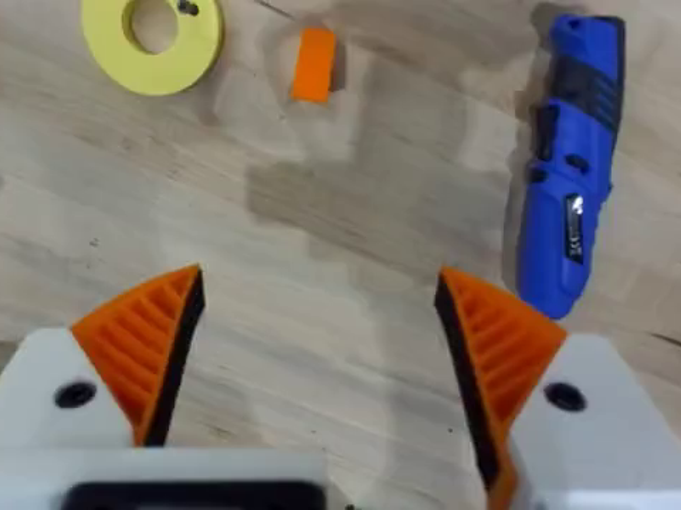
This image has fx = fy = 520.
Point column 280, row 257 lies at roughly 0.400 m from the camera.
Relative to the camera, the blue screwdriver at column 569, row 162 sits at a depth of 0.344 m.
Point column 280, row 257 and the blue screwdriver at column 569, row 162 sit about 0.211 m from each other.
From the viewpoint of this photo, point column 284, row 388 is 0.443 m away.
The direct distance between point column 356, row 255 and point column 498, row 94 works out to 0.152 m.
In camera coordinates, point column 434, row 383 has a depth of 0.446 m.
